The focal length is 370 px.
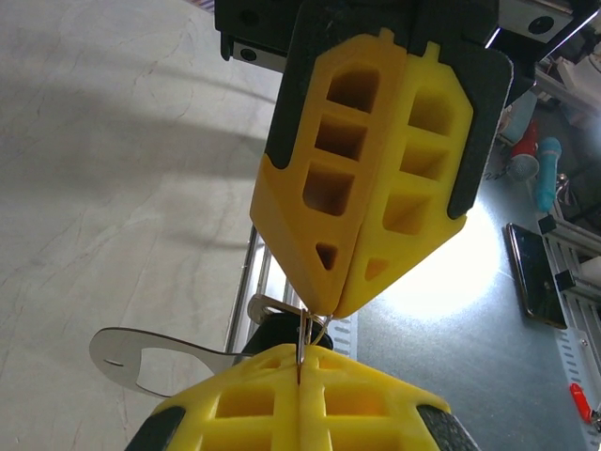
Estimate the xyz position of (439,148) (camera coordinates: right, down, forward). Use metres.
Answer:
(0.033, -0.017, 0.083)

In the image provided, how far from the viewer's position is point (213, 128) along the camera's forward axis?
1.519ft

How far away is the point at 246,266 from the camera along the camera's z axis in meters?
0.39

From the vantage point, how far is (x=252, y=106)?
1.672 ft

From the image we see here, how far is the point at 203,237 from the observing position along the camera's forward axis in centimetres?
38.3

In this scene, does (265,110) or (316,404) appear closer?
(316,404)

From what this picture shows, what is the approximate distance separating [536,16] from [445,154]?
0.176 feet

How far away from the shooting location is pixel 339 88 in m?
0.08

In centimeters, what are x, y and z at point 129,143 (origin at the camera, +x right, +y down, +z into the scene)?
(-18.2, -9.2, 40.2)

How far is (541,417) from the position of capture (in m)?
0.45

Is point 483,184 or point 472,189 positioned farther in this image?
point 483,184

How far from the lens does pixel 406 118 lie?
8.1 centimetres

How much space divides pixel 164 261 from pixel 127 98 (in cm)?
21.2

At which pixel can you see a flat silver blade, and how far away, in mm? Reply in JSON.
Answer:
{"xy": [155, 359], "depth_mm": 310}

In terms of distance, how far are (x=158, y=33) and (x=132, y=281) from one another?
363mm

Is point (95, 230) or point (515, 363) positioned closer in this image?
point (95, 230)

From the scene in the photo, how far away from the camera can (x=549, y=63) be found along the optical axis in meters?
1.12

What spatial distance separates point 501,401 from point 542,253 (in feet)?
0.96
